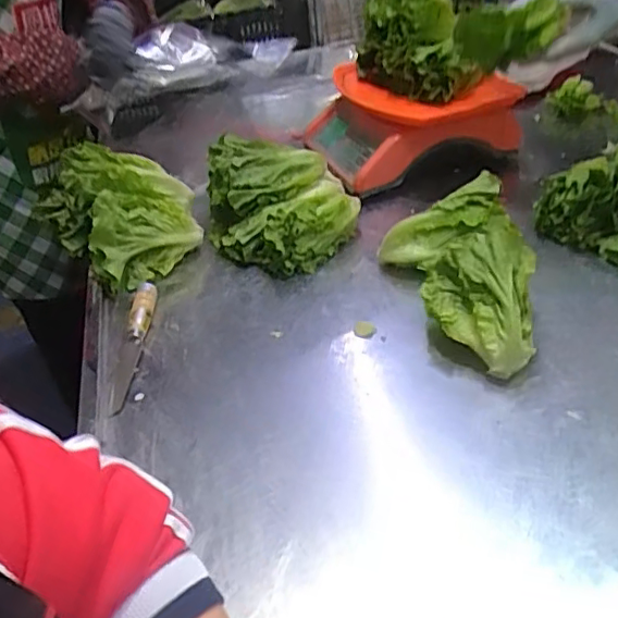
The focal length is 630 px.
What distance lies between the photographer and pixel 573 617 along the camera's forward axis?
44.2cm

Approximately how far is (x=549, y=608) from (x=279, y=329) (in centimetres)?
39.7

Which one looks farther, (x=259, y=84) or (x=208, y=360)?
(x=259, y=84)

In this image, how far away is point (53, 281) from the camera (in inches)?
54.75

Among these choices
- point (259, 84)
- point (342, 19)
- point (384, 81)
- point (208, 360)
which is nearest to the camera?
point (208, 360)

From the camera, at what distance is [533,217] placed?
835 millimetres

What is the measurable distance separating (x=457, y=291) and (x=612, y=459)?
217 mm

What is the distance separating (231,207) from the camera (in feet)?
2.912

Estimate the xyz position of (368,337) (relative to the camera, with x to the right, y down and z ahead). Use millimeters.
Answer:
(67, 33, 715)

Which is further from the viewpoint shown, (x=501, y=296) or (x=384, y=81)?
(x=384, y=81)

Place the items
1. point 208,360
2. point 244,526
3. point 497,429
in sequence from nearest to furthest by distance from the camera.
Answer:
point 244,526 < point 497,429 < point 208,360

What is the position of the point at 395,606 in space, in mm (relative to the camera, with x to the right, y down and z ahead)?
(64, 221, 468)

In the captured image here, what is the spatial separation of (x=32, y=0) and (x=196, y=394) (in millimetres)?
884

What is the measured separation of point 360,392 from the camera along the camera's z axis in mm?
660

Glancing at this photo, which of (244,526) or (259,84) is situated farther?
(259,84)

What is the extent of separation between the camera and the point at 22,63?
1.065 metres

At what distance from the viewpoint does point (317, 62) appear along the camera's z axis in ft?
4.949

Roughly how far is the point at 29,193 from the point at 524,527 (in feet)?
3.641

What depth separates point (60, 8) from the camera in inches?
45.60

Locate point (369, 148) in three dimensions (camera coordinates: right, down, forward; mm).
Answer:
(92, -245, 962)

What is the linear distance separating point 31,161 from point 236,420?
2.945 ft

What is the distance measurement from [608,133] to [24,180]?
3.625ft

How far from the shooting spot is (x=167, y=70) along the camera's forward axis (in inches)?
49.04
